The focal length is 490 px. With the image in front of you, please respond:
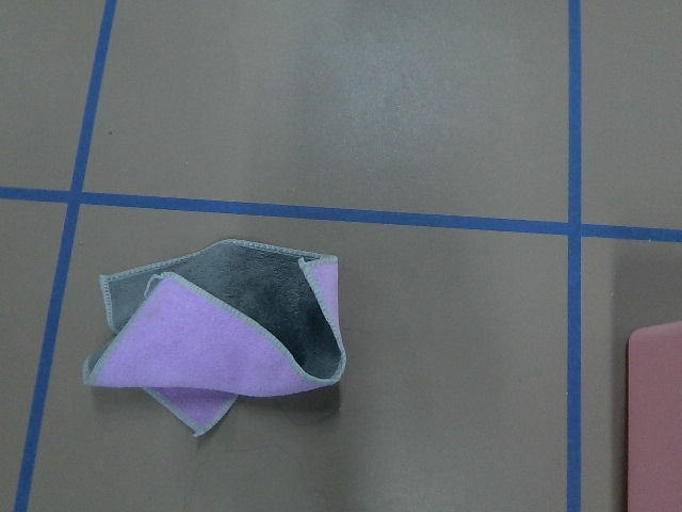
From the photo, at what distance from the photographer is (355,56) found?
0.416 meters

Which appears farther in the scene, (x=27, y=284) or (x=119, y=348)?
(x=27, y=284)

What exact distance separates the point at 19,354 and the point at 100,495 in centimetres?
12.6

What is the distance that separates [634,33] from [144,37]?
0.416 metres

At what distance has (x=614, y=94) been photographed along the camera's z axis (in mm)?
402

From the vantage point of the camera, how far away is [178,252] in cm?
39.3

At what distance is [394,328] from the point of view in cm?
37.8

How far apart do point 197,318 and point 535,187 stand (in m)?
0.276

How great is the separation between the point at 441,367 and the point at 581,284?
125 mm

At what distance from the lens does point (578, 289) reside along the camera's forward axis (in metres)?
0.377

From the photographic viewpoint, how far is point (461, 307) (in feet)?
1.240

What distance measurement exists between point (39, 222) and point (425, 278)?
0.315 m

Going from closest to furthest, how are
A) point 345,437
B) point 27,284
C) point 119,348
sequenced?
point 119,348 < point 345,437 < point 27,284

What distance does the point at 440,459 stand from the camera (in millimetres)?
360

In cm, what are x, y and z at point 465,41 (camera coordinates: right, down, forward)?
(10.3, -17.9, 41.5)

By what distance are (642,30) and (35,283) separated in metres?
0.539

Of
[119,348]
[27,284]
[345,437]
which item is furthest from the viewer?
[27,284]

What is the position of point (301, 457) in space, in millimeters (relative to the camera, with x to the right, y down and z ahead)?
(-31, 150, 364)

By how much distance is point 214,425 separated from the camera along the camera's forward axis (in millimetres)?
369

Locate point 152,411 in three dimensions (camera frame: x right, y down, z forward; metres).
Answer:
(-0.143, 0.119, 0.373)

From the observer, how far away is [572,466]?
35.6 cm

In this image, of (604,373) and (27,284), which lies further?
(27,284)

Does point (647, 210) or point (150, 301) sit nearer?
point (150, 301)
